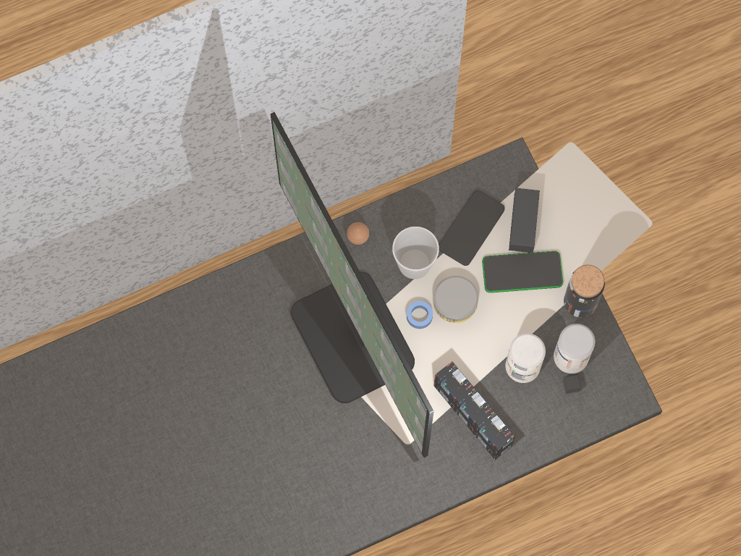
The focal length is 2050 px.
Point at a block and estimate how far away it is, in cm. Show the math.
Pixel: (524, 220)
Edge pixels: (521, 251), (527, 189)
Size in the image = √((527 - 521)² + (251 - 189)²) = 62 px
True size ≈ 12.2 cm
Depth = focal length × true size / size in the image = 2050 × 12.2 / 62 = 403.4 cm
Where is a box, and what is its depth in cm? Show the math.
Pixel: (473, 410)
Edge pixels: (440, 370), (506, 450)
Size in the image = √((506 - 440)² + (450 - 370)²) = 104 px
True size ≈ 18.9 cm
Depth = focal length × true size / size in the image = 2050 × 18.9 / 104 = 372.5 cm
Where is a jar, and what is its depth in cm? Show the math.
Pixel: (584, 291)
Edge pixels: (568, 285), (600, 296)
Size in the image = √((600 - 568)² + (296 - 285)²) = 34 px
True size ≈ 6.2 cm
Depth = focal length × true size / size in the image = 2050 × 6.2 / 34 = 373.8 cm
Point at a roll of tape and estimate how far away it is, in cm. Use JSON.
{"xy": [415, 322], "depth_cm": 385.7}
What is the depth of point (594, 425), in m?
3.821
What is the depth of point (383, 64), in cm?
411.3
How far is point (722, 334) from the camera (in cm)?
471.4
